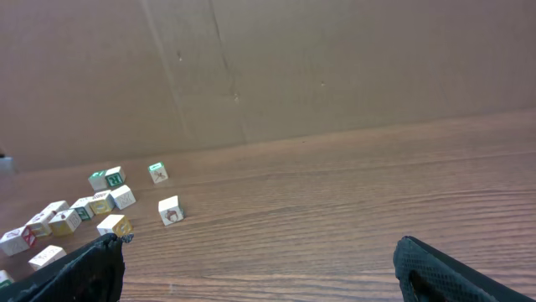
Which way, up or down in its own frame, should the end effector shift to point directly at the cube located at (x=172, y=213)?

Go down.

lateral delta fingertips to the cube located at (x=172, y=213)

14.7 centimetres to the left or so.

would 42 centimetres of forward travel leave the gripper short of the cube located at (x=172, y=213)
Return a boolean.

false

